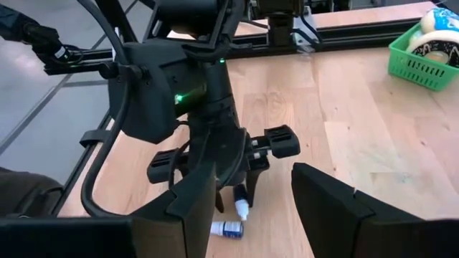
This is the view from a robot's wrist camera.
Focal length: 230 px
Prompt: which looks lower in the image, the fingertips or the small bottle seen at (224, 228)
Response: the small bottle seen at (224, 228)

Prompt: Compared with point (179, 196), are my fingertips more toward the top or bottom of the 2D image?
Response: top

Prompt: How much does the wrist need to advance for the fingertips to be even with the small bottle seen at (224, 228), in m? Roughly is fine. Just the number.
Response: 0.13

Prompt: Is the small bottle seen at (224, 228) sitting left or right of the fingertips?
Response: left

